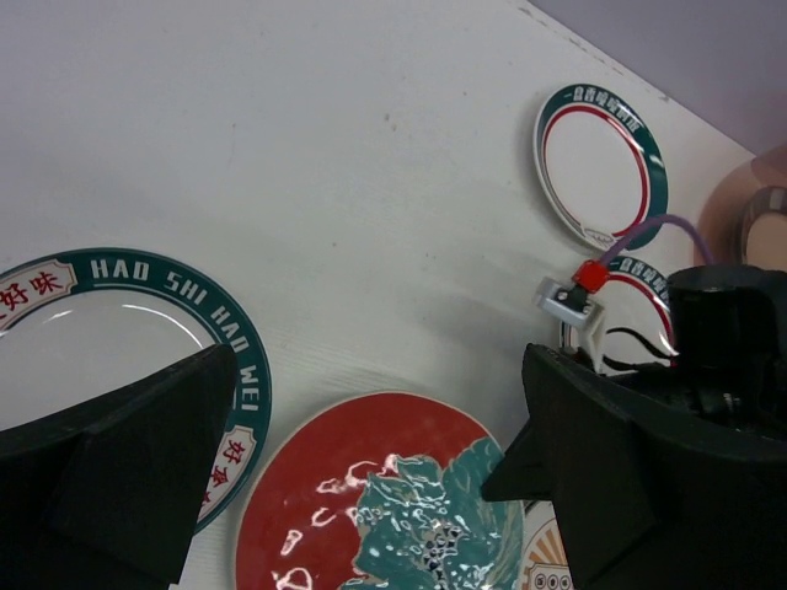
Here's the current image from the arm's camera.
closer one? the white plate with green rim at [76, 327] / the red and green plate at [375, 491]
The white plate with green rim

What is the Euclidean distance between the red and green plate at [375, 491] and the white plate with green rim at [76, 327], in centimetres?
23.7 cm

